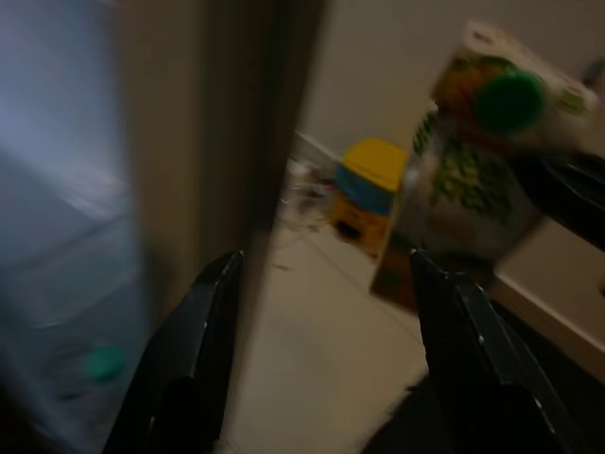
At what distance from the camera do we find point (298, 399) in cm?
86.7

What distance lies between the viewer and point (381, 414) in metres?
0.876

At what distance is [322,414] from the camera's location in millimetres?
861

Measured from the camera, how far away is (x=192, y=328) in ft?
0.241

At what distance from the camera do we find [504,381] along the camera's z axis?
0.065 meters

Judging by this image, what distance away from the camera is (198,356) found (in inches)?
2.71

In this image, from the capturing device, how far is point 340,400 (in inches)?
34.58

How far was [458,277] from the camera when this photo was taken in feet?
0.279

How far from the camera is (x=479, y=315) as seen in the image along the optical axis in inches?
3.01

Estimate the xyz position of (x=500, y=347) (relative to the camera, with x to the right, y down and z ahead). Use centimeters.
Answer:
(3.6, 2.3, 6.9)
